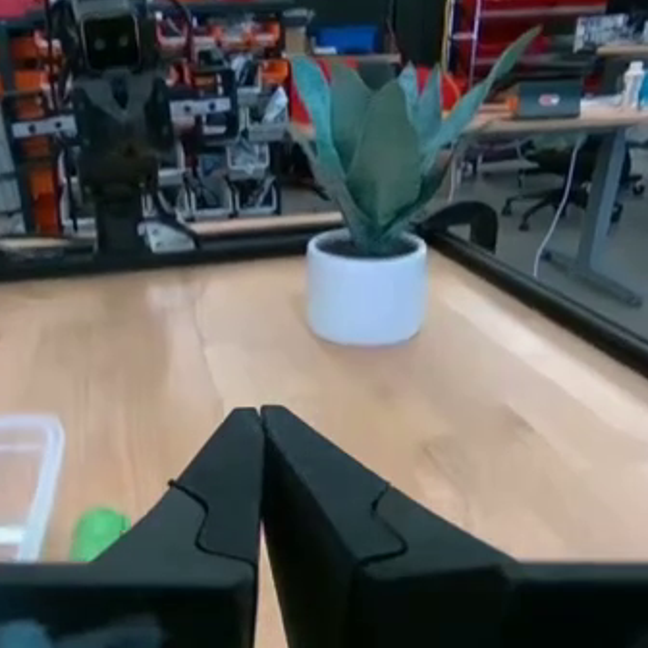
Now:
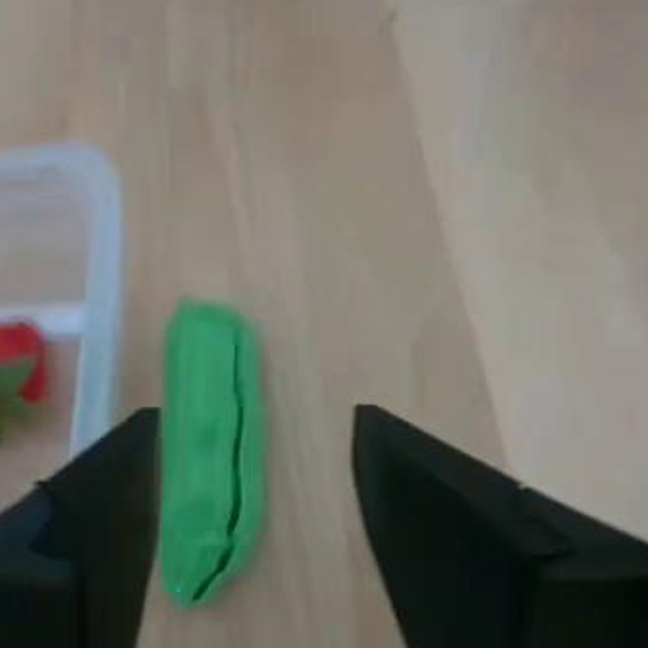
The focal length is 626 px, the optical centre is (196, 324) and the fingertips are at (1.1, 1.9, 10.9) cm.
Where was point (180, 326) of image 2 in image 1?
[86, 519]
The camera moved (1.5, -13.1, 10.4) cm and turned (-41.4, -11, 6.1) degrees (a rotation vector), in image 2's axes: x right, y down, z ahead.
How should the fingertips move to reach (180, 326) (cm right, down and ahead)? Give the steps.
Same point in image 1: (86, 519)
Lens distortion: small
With the camera's turn undone = (86, 519) rotated by (41.4, 11, -6.1) degrees = (207, 48)
Shift in y = 48 - 326 = -278 px
Pixels from centre = 48 - 324 = -276 px
Depth = (focal length × move down - pixels from centre × move ahead) / shift = (626 × (-13.1) - (-276) × 10.4) / (-278) = (-8200.6 - (-2870.4)) / (-278) = -5330.2 / (-278) = 19.2 cm
Right of the camera = (x - centre x) × depth / focal length = (180 - 196) × 19.2 / 626 = -0.5 cm
Down from the camera = (y - centre y) × depth / focal length = (326 - 324) × 19.2 / 626 = 0.1 cm
From the fingertips = (right, down, depth) - fingertips = (-0.5, 0.1, 19.2) - (1.1, 1.9, 10.9) = (-1.6, -1.8, 8.3) cm
If I closed now, would that point be between the fingertips? no
